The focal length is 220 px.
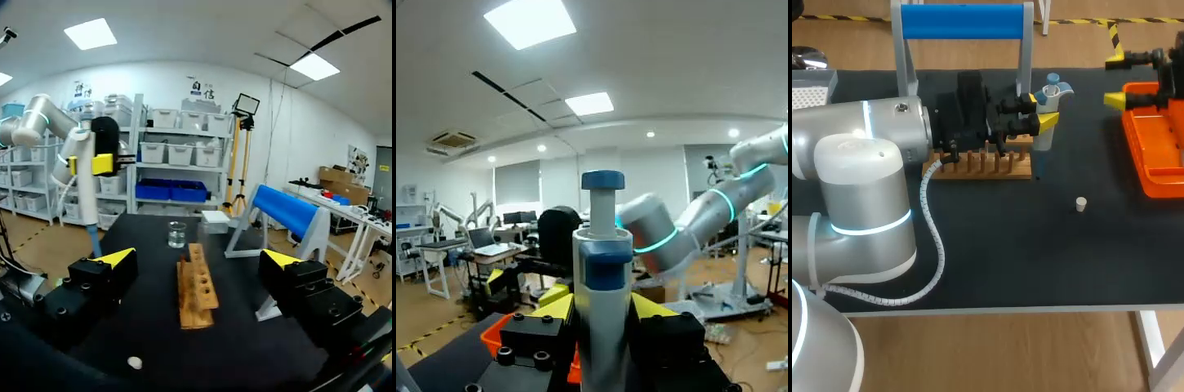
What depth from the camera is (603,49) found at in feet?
5.93

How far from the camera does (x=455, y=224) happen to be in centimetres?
458.1

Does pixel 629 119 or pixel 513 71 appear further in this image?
pixel 629 119

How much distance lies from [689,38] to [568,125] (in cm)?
266.1

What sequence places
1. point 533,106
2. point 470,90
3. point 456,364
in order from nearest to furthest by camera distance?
point 456,364
point 470,90
point 533,106

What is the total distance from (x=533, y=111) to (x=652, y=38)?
2.04 meters

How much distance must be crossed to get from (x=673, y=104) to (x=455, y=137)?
3.80 meters

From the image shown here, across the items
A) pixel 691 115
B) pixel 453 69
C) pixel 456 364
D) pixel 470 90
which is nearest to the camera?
pixel 456 364

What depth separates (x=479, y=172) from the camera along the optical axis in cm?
571.9

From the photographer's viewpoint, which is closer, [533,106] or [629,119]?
[533,106]

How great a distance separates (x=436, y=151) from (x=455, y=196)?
56.80 inches

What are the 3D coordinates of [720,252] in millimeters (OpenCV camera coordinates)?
(2663, 1118, 3924)

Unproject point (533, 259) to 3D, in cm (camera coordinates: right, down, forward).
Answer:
(-9.4, 10.2, 33.8)

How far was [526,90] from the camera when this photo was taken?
2.45 metres

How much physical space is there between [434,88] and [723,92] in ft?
11.98

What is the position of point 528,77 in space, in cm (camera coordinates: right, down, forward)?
(-73.1, -135.2, 218.5)

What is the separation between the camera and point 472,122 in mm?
3053

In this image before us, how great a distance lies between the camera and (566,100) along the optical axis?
279.7 cm

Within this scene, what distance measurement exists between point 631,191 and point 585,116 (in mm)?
2262

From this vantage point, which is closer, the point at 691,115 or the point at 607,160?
the point at 691,115

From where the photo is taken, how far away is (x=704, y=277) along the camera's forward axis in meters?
2.82

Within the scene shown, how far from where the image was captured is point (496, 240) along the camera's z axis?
5104 millimetres

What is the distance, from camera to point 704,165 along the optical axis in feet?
15.72
